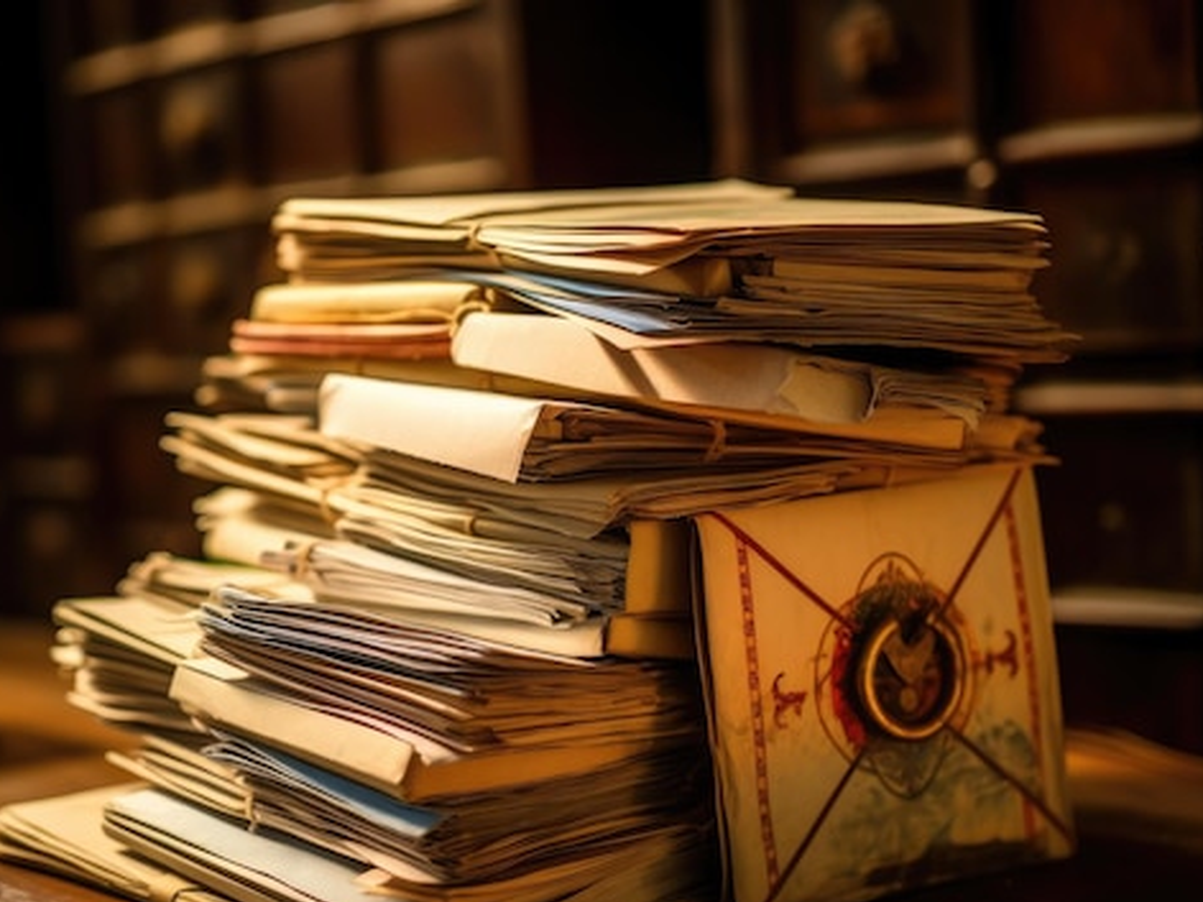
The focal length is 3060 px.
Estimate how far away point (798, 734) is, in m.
1.117
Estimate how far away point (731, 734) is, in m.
1.100
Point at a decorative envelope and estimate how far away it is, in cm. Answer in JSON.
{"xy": [879, 691], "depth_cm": 114.1}
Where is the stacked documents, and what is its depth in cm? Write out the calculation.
Position in the image: (593, 573)
Edges: (88, 711), (1045, 458)
Size in pixels = sqrt((1045 - 88)^2 + (711 - 458)^2) = 990 px
Physical size ≈ 36.2 cm
Distance from the camera = focal length * physical size / size in pixels = 3060 * 36.2 / 990 = 111.9 cm
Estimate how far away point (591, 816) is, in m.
1.098
